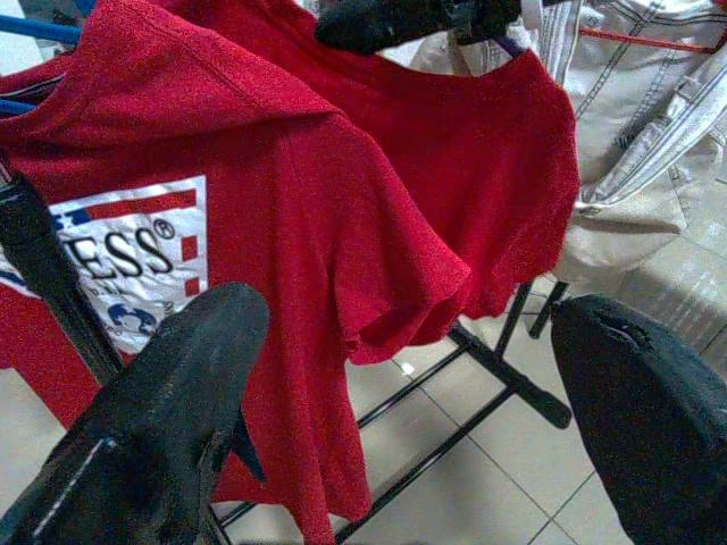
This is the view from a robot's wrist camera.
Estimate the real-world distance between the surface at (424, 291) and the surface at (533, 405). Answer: ~80 centimeters
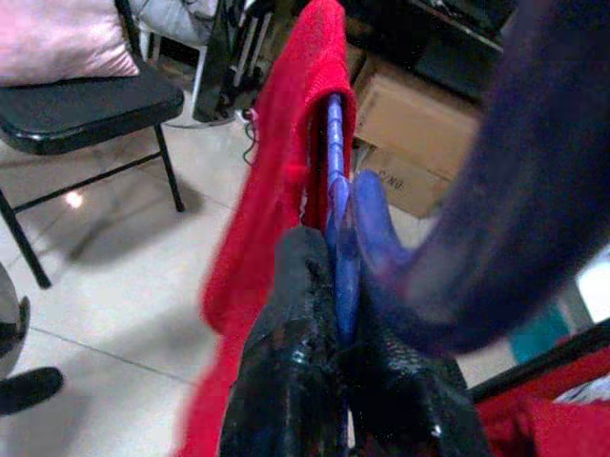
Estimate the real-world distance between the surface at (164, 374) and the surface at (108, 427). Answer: ~14 centimeters
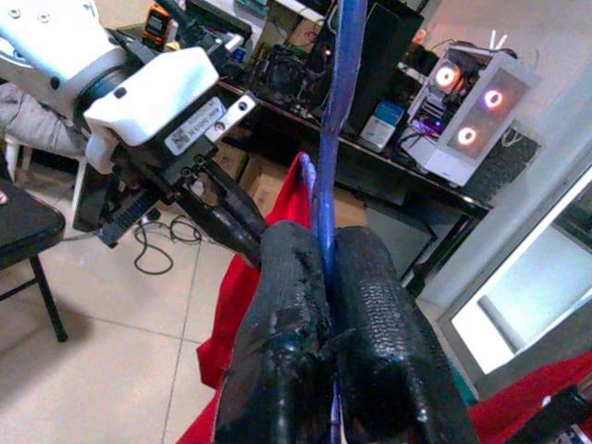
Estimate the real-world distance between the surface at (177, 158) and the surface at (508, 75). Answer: ~126 centimeters
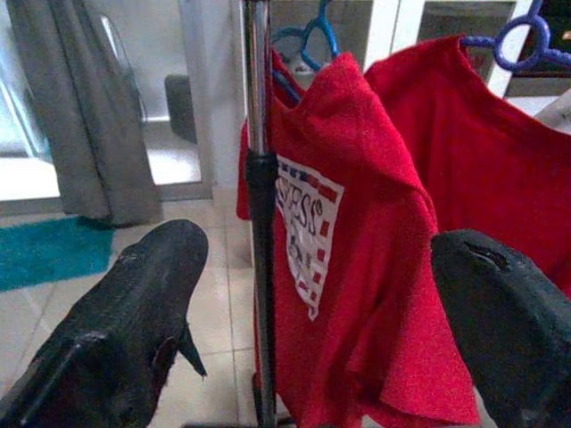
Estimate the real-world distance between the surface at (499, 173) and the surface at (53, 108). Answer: ~111 centimeters
